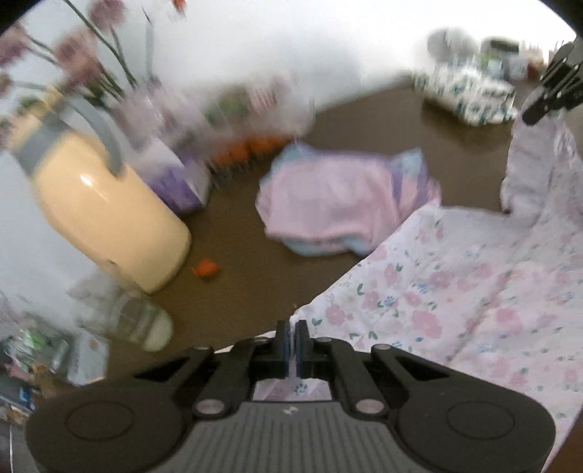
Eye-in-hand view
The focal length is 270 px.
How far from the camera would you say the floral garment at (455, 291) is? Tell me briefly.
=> 0.207 metres from the camera.
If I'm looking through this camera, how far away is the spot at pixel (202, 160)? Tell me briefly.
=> Close to 0.454 metres.
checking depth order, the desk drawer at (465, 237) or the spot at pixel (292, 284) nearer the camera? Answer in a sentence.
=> The camera can't see the desk drawer from here.
